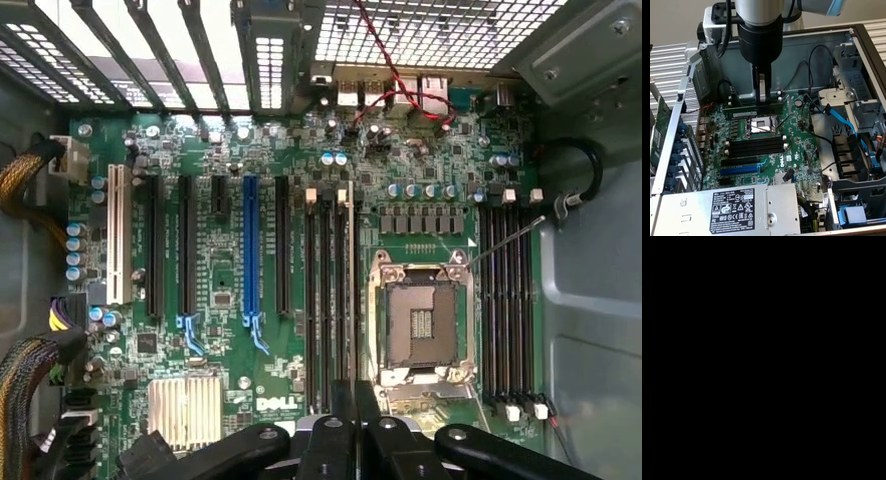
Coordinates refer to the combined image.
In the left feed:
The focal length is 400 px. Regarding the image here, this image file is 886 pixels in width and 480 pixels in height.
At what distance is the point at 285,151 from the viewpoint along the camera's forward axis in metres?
0.270

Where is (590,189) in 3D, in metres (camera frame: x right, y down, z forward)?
(0.166, -0.031, 0.241)

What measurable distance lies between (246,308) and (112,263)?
3.37 inches

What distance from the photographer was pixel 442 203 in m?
0.280

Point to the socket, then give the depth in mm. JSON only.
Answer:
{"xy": [420, 321], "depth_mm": 273}

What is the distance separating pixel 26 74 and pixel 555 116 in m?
0.321

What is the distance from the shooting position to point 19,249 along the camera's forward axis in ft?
0.704

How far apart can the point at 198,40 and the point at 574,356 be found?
0.945 feet

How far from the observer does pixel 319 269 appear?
26.7 cm

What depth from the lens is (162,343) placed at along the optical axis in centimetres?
25.4

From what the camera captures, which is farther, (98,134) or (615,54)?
(98,134)

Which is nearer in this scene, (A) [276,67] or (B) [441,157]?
(A) [276,67]

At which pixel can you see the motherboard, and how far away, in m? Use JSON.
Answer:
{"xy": [232, 331], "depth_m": 0.260}

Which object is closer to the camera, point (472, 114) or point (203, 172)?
point (203, 172)

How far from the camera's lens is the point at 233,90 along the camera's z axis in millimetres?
233

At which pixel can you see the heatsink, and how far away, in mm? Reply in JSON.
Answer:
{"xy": [185, 409], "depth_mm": 247}

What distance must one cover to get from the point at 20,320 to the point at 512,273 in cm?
30.8

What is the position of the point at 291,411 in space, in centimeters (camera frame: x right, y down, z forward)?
(-2.0, 11.5, 26.1)

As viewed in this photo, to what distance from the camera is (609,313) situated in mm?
230

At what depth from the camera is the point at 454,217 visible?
0.897 ft
